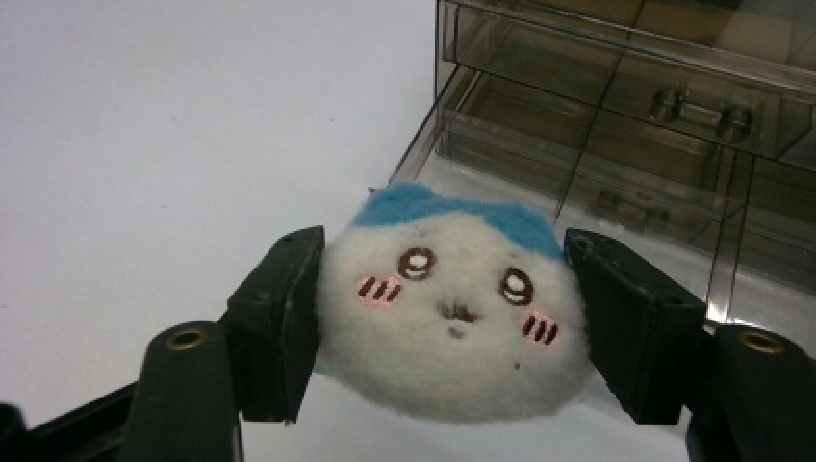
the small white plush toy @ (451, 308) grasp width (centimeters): 5
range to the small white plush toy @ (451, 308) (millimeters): 71
